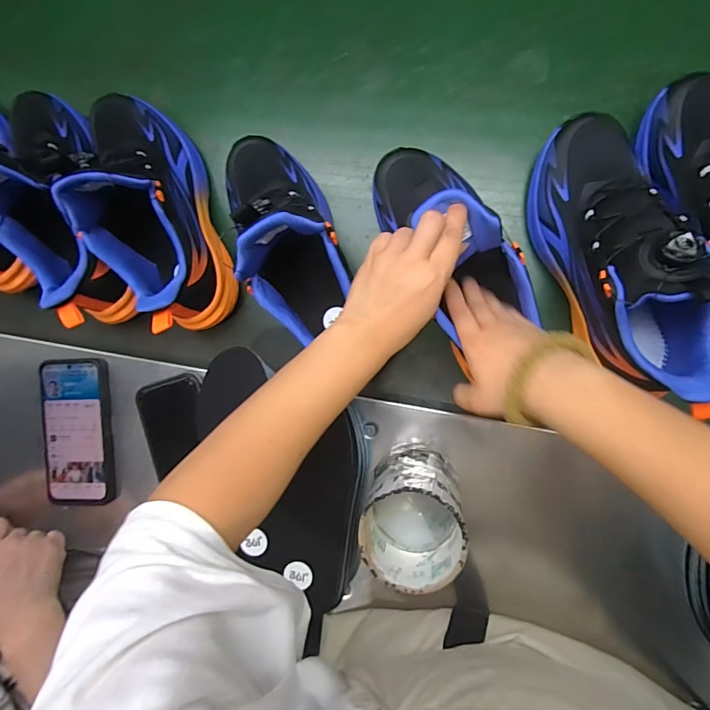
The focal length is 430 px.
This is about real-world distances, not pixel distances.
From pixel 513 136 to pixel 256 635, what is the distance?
0.472 m

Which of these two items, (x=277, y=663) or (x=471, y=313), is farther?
(x=471, y=313)

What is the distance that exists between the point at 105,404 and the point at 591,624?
1.873 ft

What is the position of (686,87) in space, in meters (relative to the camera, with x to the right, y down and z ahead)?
(0.281, -0.227, 0.369)

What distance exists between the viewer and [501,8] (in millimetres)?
432

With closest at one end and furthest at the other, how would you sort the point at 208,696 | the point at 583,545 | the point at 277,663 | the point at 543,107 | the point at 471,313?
the point at 208,696
the point at 277,663
the point at 471,313
the point at 543,107
the point at 583,545

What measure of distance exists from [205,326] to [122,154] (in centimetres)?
18.3

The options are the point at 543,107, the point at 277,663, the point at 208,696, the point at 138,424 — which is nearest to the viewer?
the point at 208,696

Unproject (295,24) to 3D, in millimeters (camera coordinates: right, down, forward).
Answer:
(-64, -356, 466)

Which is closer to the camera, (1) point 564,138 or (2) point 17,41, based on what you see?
(1) point 564,138

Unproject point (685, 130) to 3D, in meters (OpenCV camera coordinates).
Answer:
(0.278, -0.188, 0.365)

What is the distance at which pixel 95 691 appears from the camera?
0.593 ft

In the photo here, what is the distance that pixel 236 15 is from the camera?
474mm

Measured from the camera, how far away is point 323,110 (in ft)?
1.530

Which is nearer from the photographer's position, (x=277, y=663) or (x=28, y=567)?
(x=277, y=663)

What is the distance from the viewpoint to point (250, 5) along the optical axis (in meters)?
0.470

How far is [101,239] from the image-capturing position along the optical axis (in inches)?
15.73

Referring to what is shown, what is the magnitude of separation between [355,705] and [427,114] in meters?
0.493

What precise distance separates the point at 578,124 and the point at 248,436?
1.259 feet

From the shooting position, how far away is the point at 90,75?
0.514 meters

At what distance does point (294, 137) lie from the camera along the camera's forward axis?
1.532 ft

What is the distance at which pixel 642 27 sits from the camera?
1.420 feet

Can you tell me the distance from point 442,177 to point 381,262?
5.71 inches
